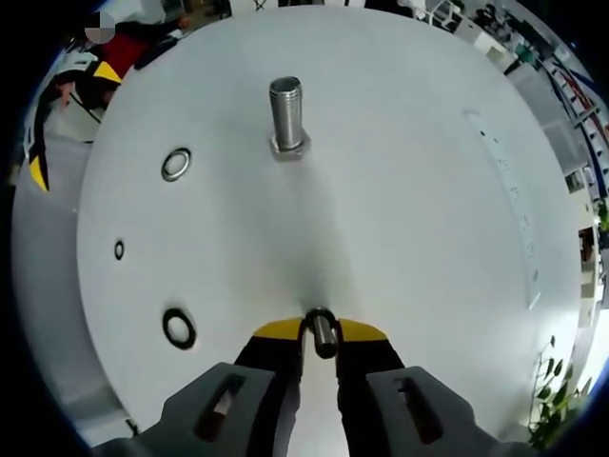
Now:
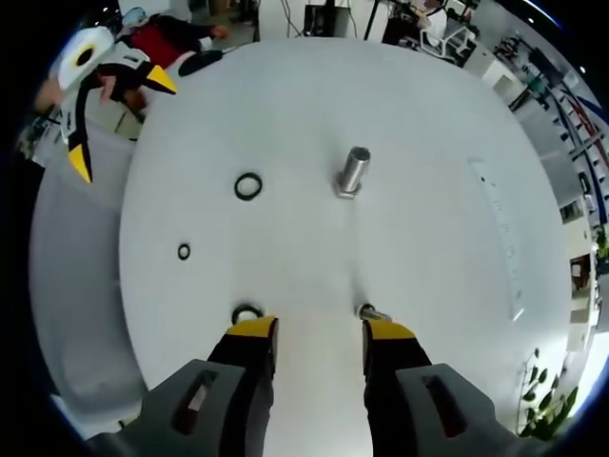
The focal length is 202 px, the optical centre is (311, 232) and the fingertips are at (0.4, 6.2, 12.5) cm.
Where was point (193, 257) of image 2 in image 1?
[126, 255]
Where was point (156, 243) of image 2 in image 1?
[98, 243]
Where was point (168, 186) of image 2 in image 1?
[110, 181]
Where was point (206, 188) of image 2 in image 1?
[138, 175]
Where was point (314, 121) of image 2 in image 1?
[258, 81]
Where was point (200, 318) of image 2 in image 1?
[138, 325]
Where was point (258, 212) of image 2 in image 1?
[184, 192]
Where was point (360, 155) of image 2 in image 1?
[284, 87]
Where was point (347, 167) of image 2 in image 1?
[276, 110]
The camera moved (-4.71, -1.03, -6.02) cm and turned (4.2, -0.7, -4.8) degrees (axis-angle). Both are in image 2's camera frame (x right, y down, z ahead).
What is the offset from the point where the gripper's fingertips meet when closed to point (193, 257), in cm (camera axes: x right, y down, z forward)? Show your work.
Same point in image 1: (126, 255)
Lens distortion: too large to triangulate
Depth by eye ≈ 18.9 cm
Right of the camera ≈ -12.7 cm
Down from the camera ≈ 2.6 cm
From the fingertips = (right, down, depth) - fingertips = (-12.7, 2.6, 18.9) - (0.4, 6.2, 12.5) = (-13.1, -3.6, 6.4) cm
Between the fingers? no
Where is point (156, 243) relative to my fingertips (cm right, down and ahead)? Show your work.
Same point in image 1: (98, 243)
Lens distortion: too large to triangulate
Depth by eye ≈ 18.9 cm
Right of the camera ≈ -18.6 cm
Down from the camera ≈ 1.3 cm
From the fingertips = (right, down, depth) - fingertips = (-18.6, 1.3, 18.9) - (0.4, 6.2, 12.5) = (-19.0, -4.9, 6.4) cm
Between the fingers? no
